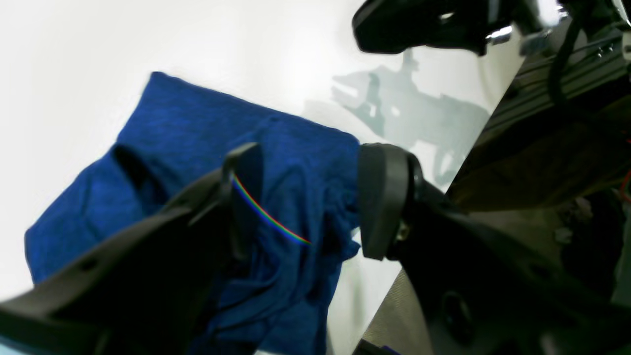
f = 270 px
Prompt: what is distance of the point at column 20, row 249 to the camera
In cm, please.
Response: ~15.7 centimeters

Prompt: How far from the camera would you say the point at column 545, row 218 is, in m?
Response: ~1.513 meters

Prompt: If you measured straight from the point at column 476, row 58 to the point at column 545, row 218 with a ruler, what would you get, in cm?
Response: ~161.0 centimeters

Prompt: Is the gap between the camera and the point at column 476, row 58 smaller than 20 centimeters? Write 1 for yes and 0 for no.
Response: 0

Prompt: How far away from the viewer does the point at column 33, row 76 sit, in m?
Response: ~0.183 meters

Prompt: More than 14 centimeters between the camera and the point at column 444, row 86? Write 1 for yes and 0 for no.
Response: 1

